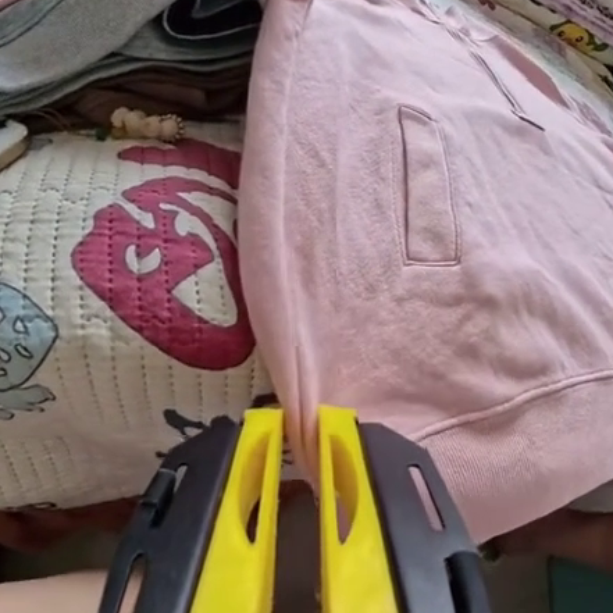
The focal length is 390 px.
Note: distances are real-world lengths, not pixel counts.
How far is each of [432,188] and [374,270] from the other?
0.109 meters

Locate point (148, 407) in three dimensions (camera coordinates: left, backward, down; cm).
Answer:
(9.8, -22.2, 5.9)

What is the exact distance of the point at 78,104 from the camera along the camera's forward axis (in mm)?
274

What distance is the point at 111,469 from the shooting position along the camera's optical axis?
0.283 m

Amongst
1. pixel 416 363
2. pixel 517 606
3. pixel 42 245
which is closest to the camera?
pixel 42 245

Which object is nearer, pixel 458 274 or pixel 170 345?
pixel 170 345

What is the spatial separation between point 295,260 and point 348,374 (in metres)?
0.077

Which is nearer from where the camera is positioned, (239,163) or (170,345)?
(170,345)

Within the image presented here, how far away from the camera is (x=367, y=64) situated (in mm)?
392

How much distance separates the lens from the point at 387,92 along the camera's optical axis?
1.244ft

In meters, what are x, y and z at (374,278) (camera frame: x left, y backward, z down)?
(-0.045, -0.263, -0.019)

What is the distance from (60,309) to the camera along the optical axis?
0.626 feet

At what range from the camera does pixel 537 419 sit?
0.840 ft

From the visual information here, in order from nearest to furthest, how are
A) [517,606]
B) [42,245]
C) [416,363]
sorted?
[42,245] < [416,363] < [517,606]

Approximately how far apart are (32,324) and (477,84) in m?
0.606

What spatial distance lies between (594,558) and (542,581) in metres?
0.406

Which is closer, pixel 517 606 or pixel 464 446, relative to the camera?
pixel 464 446

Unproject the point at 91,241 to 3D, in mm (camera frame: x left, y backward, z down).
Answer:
(124, -210, -43)

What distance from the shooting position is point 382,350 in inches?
9.80

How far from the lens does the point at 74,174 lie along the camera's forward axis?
233mm

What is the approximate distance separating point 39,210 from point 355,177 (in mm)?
221

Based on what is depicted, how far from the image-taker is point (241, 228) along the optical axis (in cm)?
23.7

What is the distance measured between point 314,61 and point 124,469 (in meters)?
0.398
